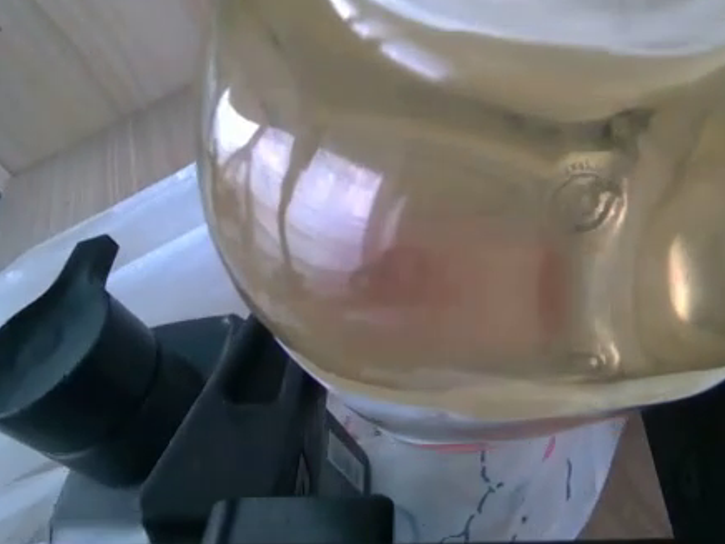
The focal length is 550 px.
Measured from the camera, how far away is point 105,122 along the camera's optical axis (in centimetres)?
54.0

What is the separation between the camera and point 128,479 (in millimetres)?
141

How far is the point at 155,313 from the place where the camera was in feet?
0.812

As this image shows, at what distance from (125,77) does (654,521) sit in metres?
0.552

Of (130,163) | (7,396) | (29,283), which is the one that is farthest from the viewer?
(130,163)

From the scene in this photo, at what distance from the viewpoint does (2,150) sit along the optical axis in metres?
0.537

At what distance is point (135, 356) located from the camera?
0.137 m

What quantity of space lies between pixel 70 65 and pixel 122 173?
0.167 metres

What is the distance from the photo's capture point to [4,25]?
1.589 feet

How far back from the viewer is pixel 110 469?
5.44 inches

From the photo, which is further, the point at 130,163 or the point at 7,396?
the point at 130,163

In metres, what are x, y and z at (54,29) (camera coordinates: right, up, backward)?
(-0.266, 0.212, -0.496)

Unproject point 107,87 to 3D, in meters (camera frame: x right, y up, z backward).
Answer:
(-0.238, 0.175, -0.533)

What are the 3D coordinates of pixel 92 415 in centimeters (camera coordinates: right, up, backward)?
(-6.0, -3.2, -12.9)

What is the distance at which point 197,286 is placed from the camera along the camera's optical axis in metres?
0.246

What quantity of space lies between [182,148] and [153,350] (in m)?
0.312

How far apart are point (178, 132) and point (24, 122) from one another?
0.614 ft

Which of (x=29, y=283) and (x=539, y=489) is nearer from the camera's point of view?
(x=539, y=489)

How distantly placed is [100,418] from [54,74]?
1.606ft

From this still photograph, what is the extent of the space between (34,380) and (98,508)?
0.039 metres

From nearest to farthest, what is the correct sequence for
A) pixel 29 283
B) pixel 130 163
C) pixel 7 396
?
1. pixel 7 396
2. pixel 29 283
3. pixel 130 163

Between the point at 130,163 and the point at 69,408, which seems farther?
the point at 130,163

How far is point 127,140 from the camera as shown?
1.533ft
